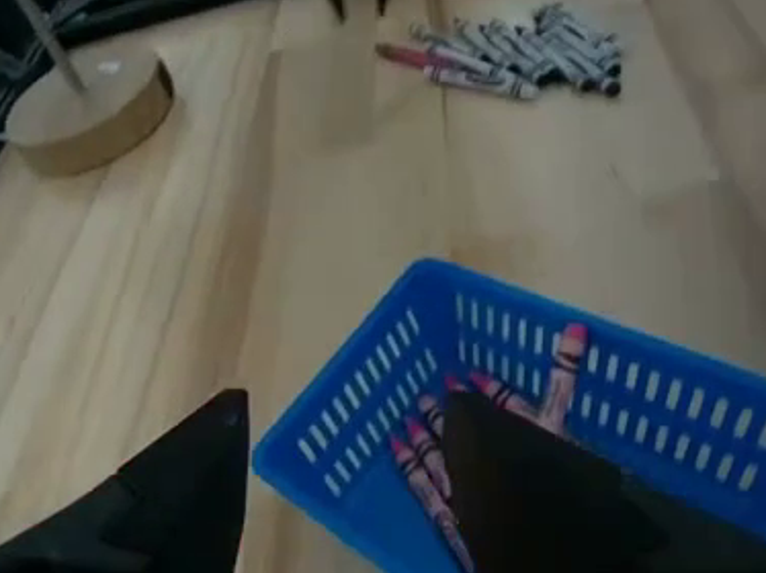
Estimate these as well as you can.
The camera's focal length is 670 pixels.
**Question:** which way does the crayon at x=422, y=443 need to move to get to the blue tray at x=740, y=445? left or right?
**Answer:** Right

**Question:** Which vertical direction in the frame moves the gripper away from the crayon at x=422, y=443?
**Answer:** Up

